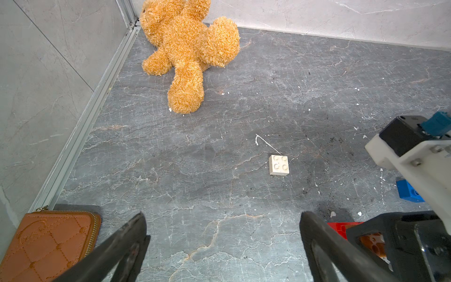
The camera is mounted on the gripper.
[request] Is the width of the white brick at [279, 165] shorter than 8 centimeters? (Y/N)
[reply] Y
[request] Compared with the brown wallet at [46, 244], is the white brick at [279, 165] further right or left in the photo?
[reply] right
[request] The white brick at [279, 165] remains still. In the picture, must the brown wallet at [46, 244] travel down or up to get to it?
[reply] up
